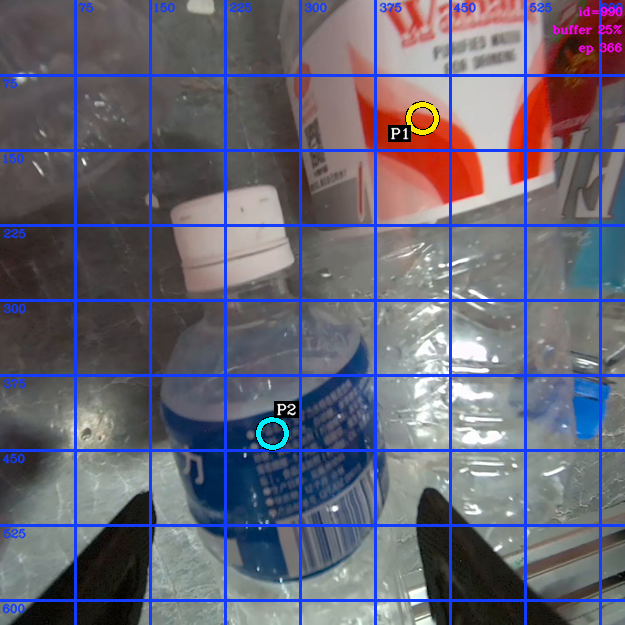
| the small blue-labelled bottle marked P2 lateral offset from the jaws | 0.2 centimetres left |
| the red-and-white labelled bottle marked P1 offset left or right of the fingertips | 3.2 centimetres right |
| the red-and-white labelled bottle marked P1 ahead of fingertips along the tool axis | 2.8 centimetres |
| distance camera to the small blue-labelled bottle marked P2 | 8.0 centimetres |
